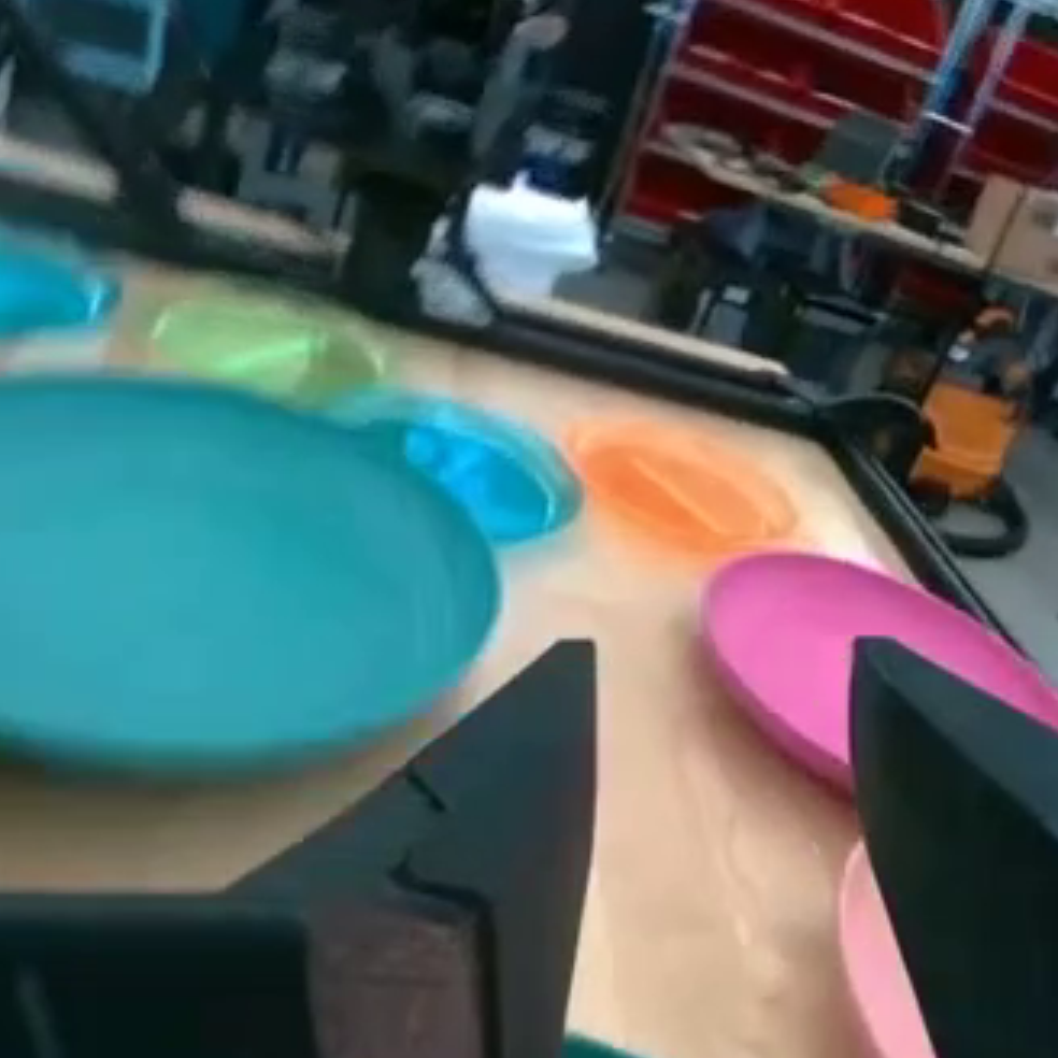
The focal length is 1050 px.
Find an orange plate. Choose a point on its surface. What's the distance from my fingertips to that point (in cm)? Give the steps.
Where the fingertips would meet: pixel (719, 679), depth ≈ 10.9 cm
Orange plate: pixel (672, 482), depth ≈ 65.5 cm
Ahead = object depth − fingertip depth = 65.5 − 10.9 = 54.6 cm
Right of the fingertips ≈ 2.3 cm
Down from the fingertips ≈ -3.0 cm
Straight-line distance = √(ahead² + right² + down²) = √(54.6² + 2.3² + (-3.0)²) = 54.7 cm
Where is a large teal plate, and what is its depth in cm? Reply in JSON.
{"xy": [130, 569], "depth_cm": 40.7}
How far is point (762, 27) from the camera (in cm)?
401.2
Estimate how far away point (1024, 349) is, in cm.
327.0
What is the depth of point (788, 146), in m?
4.129
